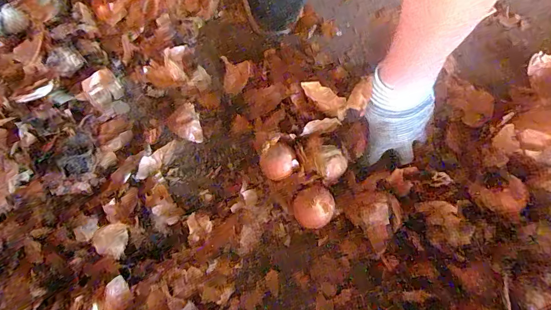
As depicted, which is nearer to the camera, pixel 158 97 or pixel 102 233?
pixel 102 233

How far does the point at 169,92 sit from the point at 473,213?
48.2 centimetres

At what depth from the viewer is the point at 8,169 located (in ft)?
1.694

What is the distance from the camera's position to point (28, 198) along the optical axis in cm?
51.6

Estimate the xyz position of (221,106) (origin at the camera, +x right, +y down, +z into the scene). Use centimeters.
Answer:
(-8.7, -7.8, 57.5)

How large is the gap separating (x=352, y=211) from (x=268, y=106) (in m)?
0.203

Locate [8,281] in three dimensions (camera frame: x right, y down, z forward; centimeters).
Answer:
(-39.2, 18.5, 52.5)

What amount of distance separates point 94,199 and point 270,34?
0.369 m

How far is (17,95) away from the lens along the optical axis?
510 millimetres

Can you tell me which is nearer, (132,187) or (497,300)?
(497,300)

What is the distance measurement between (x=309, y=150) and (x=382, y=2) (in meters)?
0.297

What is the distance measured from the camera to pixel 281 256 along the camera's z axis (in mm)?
524

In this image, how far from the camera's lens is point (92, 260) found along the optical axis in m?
0.487

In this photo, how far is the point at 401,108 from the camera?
0.437 meters

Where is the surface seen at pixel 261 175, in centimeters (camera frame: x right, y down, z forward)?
(-2.1, 3.1, 54.0)

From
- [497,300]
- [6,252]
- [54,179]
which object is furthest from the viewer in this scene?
[6,252]

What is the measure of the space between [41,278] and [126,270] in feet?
0.354

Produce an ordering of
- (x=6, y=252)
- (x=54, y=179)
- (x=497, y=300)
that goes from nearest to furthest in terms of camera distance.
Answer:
(x=497, y=300) < (x=54, y=179) < (x=6, y=252)

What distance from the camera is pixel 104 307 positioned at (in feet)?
1.495

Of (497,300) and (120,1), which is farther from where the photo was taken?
(120,1)

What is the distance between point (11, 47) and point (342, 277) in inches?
23.78

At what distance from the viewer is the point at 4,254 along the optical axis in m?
0.532

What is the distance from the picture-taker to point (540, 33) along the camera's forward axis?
1.883 feet
